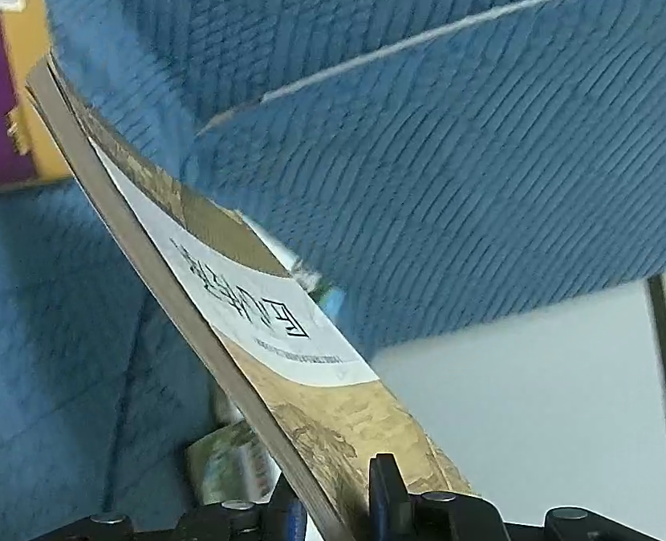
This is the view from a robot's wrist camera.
The distance between the lens and the spot at <645, 405> is 64 cm.
Seen from the camera, the spot at <258, 459> lies at a depth of 45 cm.
Between the spot at <197, 36> and the spot at <413, 326>, the one that lies farther from the camera is the spot at <413, 326>.
In the comparison between the spot at <456, 510> and the spot at <472, 91>, the closer to the camera is the spot at <456, 510>.
Measured from the camera, the spot at <241, 34> is 43 cm away.
The actual distance between the spot at <413, 326> and the spot at <645, 405> is close to 30 cm.
